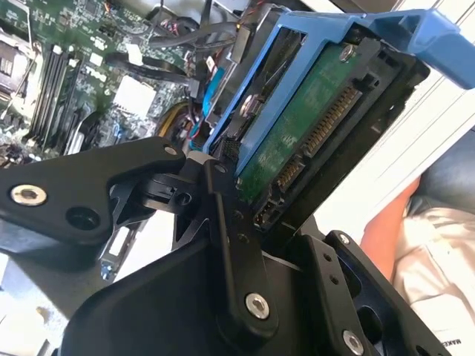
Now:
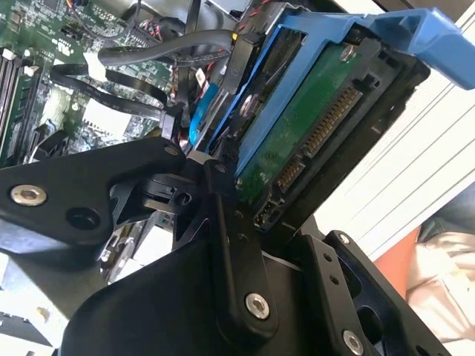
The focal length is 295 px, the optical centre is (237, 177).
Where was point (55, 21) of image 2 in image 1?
[93, 23]
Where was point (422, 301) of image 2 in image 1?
[409, 266]
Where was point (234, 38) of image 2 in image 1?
[238, 27]
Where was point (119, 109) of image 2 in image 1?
[159, 78]
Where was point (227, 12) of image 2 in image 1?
[231, 11]
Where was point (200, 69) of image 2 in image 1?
[209, 56]
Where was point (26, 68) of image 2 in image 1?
[71, 60]
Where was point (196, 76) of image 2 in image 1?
[206, 62]
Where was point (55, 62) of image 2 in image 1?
[92, 56]
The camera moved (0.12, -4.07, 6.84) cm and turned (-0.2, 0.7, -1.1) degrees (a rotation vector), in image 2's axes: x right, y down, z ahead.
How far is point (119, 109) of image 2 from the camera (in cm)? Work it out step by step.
In image 1: (159, 78)
Lens distortion: small
Without the rotation = (159, 78) rotated by (0.2, -0.7, 1.1) degrees = (157, 75)
Parallax in x = 157 - 119 = 38 px
Pixels from centre = 157 - 237 = -80 px
Depth = (focal length * move right - pixels from centre * move ahead) / parallax = (295 * 0.12 - (-80) * 6.84) / 38 = (35.4 - (-547.2)) / 38 = 582.6 / 38 = 15.3 cm
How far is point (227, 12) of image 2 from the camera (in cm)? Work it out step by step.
In image 1: (231, 11)
Lens distortion: small
Without the rotation = (231, 11) rotated by (0.2, -0.7, 1.1) degrees = (231, 9)
Parallax in x = 231 - 227 = 4 px, too small to triangulate
Estimated depth ~ 20.4 cm
